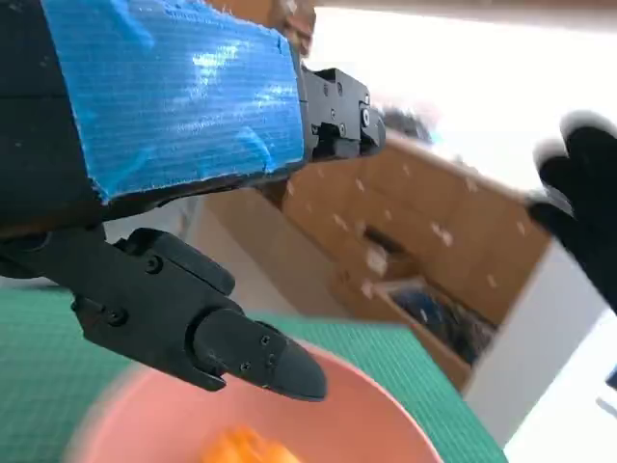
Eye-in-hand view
The depth of the spot at pixel (506, 19) is 167.8 centimetres.
The picture puts the spot at pixel (553, 417) at a depth of 87.9 centimetres.
In this photo, of the spot at pixel (190, 341) and the spot at pixel (361, 177), the more distant one is the spot at pixel (361, 177).
In this image, the depth of the spot at pixel (330, 437) is roughly 26.7 centimetres.
Of the spot at pixel (292, 434) and the spot at pixel (598, 424), the one sitting further away is the spot at pixel (598, 424).
